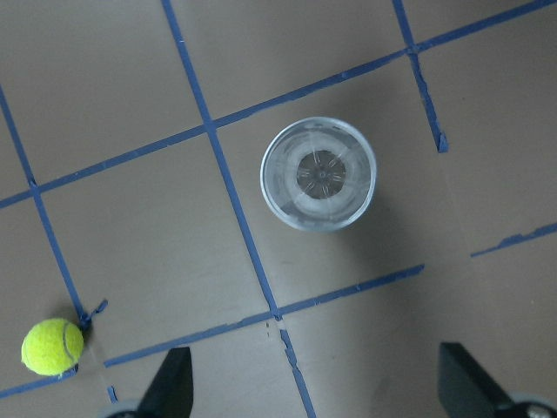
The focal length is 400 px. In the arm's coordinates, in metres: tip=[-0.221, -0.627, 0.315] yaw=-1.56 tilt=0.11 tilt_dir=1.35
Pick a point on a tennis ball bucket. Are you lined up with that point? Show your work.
Tennis ball bucket: pixel (318, 165)
Spot straight below the gripper: (320, 236)
Gap right in the picture: about -0.002 m
Gap up in the picture: about 0.083 m
Picture right, in the arm's axes = (cos(yaw), sin(yaw)) = (cos(-1.56), sin(-1.56)) = (0.011, -1.000)
Picture up, in the arm's axes = (-sin(yaw), cos(yaw)) = (1.000, 0.011)
Move = gap right * picture right + gap up * picture up = -0.002 * (0.011, -1.000) + 0.083 * (1.000, 0.011) = (0.083, 0.003) m
Goal = tip + move = (-0.221, -0.627) + (0.083, 0.003) = (-0.138, -0.624) m
Distance to move = sqrt(0.083^2 + 0.003^2) = 0.083 m
Lined up (within 0.02 m)? 0.083 >= 0.02, so no
